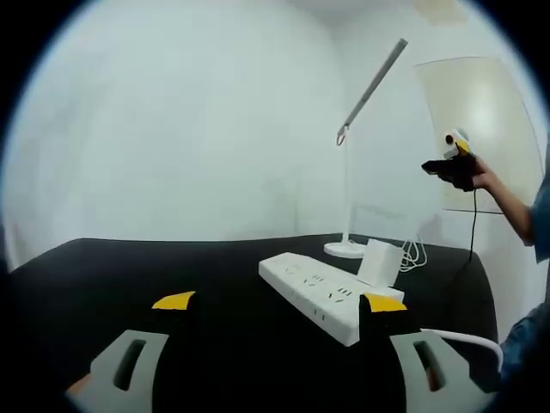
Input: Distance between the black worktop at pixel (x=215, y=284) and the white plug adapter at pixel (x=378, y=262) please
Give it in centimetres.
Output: Looks like 22.3 cm.
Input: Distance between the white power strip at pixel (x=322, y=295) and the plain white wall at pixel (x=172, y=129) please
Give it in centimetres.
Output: Looks like 61.0 cm.
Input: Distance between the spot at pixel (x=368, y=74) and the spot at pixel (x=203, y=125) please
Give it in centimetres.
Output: Looks like 93.1 cm.
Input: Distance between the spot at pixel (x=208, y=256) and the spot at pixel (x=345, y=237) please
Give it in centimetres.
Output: Looks like 38.9 cm.
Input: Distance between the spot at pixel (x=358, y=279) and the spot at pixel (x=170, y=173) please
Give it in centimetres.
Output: Looks like 56.4 cm.
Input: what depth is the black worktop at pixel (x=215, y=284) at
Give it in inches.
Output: Depth: 9.6 in.
